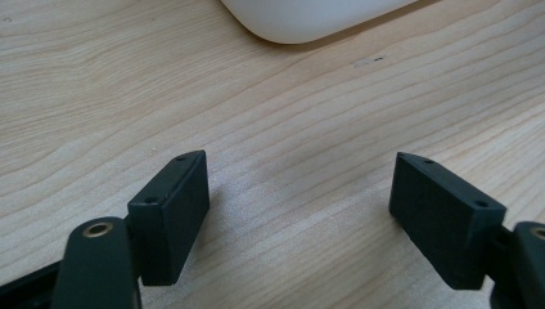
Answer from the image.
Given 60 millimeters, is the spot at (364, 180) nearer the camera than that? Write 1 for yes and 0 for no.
0

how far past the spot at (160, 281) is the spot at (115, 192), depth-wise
42 millimeters

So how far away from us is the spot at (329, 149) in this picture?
120 millimeters

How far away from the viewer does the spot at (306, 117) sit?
127 millimeters

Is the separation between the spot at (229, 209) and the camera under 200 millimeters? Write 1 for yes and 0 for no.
1

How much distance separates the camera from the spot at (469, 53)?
148 millimeters

